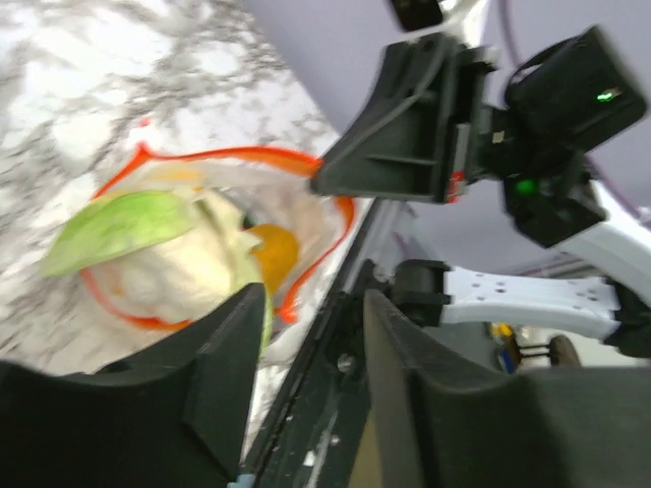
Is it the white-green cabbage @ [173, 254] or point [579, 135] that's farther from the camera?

point [579, 135]

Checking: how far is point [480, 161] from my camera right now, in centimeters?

about 28.5 cm

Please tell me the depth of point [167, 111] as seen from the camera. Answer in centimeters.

about 46.6 cm

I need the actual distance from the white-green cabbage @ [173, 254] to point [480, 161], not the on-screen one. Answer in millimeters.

about 216 mm

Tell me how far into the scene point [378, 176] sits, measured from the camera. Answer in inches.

about 9.3 in

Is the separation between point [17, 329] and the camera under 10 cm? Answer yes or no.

no

